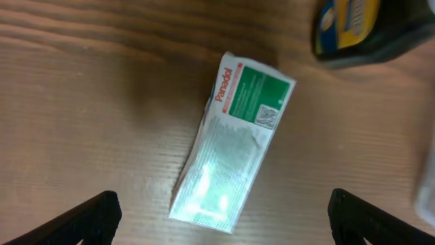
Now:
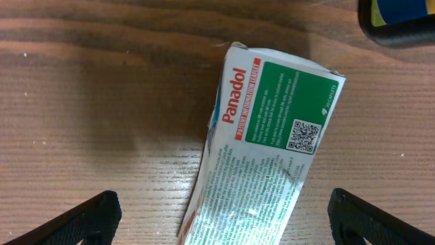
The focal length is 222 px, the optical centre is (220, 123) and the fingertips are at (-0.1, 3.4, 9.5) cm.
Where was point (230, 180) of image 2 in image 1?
[216, 139]
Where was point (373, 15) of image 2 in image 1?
[318, 46]
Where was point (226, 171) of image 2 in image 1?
[214, 133]
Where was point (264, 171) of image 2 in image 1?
[239, 136]
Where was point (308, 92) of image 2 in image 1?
[271, 88]
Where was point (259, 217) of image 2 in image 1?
[234, 170]
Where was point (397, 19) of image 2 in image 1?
[330, 49]
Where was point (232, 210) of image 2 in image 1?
[216, 161]
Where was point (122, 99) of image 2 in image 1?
[146, 83]
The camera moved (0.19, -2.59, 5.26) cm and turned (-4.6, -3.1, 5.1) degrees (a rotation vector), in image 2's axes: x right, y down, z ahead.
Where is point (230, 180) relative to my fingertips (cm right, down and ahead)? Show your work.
Match in image 1: (216, 139)
Lens distortion: small
With the camera's turn undone = (216, 139) rotated by (4.6, 3.1, -5.1) degrees = (229, 121)
Disparity in y = 121 - 180 = -59 px
Pixels from centre = 121 - 123 = -2 px
Depth = (focal length × move down - pixels from centre × move ahead) / disparity = (222 × (-2.59) - (-2) × 5.26) / (-59) = (-574.98 - (-10.52)) / (-59) = -564.46 / (-59) = 9.6 cm
Right of the camera = (x - centre x) × depth / focal length = (230 - 220) × 9.6 / 222 = 0.4 cm
Down from the camera = (y - centre y) × depth / focal length = (180 - 123) × 9.6 / 222 = 2.5 cm
Offset = (right, down, depth) - fingertips = (0.4, 2.5, 9.6) - (-0.1, 3.4, 9.5) = (0.5, -0.9, 0.1) cm
Is that point where the fingertips would close? yes
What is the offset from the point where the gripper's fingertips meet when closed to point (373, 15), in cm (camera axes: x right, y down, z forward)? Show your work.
Match in image 1: (318, 46)
Lens distortion: small
With the camera's turn undone = (318, 46) rotated by (4.6, 3.1, -5.1) degrees = (328, 14)
Disparity in x = 328 - 373 = -45 px
Pixels from centre = 328 - 220 = 108 px
Depth = (focal length × move right - pixels from centre × move ahead) / disparity = (222 × 0.19 - 108 × 5.26) / (-45) = (42.18 - 568.08) / (-45) = -525.9 / (-45) = 11.7 cm
Right of the camera ≈ 8.2 cm
Down from the camera ≈ -5.8 cm
Offset = (right, down, depth) - fingertips = (8.2, -5.8, 11.7) - (-0.1, 3.4, 9.5) = (8.3, -9.2, 2.2) cm
Is that point where the fingertips would close? no
